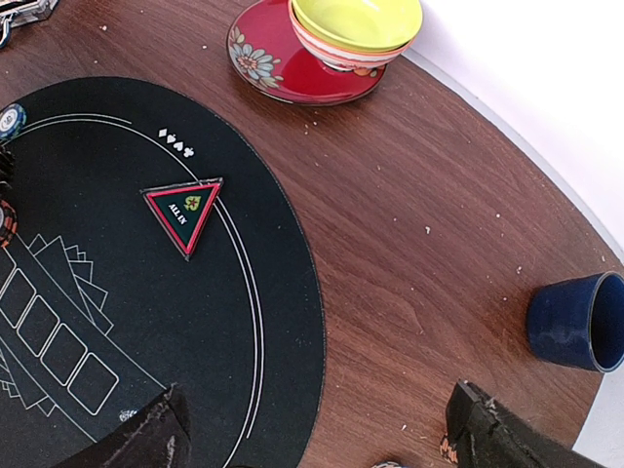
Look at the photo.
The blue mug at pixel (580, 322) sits 20.1 cm from the camera.
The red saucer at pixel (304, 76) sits 28.8 cm from the camera.
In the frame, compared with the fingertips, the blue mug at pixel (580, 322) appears higher.
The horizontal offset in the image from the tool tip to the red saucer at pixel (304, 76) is 1.4 cm left.
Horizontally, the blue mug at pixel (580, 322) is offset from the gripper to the right.
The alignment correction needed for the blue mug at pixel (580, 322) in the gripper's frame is 21.1 cm right and 6.1 cm down.
